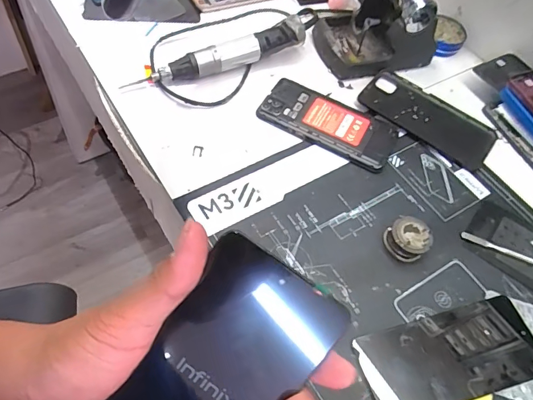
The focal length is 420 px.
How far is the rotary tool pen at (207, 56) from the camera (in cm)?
50.8
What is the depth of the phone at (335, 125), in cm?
48.7
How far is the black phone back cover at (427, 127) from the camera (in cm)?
50.6
